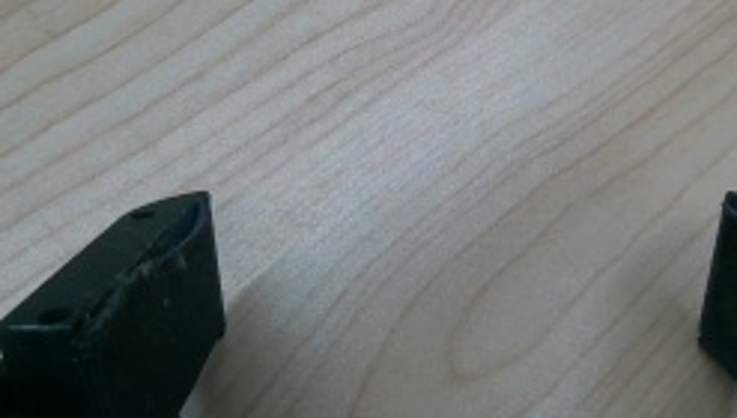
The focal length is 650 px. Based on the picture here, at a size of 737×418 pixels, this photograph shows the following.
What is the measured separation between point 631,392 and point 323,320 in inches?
1.90

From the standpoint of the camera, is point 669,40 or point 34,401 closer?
point 34,401

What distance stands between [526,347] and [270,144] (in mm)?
57

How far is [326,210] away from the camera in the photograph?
0.111 m

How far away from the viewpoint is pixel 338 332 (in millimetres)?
101

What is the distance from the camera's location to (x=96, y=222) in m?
0.114

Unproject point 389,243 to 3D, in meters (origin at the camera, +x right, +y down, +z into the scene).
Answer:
(0.004, 0.006, 0.108)

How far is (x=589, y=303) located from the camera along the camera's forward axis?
100mm

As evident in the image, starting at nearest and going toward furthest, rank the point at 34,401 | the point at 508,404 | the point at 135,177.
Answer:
the point at 34,401, the point at 508,404, the point at 135,177

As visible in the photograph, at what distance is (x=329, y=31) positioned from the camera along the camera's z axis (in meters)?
0.130

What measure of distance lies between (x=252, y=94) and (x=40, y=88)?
0.132 feet

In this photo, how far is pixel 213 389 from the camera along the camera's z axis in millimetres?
99

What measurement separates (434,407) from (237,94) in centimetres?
6.8

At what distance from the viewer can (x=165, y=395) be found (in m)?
0.076

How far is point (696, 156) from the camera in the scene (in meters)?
0.112

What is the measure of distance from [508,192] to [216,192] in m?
0.050

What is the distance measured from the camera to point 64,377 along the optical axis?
0.063 m

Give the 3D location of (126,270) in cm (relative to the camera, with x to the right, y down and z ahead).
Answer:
(-2.6, 0.7, 7.2)

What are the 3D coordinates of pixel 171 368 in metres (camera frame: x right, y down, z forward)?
(-0.023, 0.019, 0.078)

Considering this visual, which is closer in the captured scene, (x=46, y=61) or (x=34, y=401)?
(x=34, y=401)

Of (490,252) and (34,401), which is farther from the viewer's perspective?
(490,252)

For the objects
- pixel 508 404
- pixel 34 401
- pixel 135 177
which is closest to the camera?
pixel 34 401

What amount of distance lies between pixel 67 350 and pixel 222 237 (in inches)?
1.96
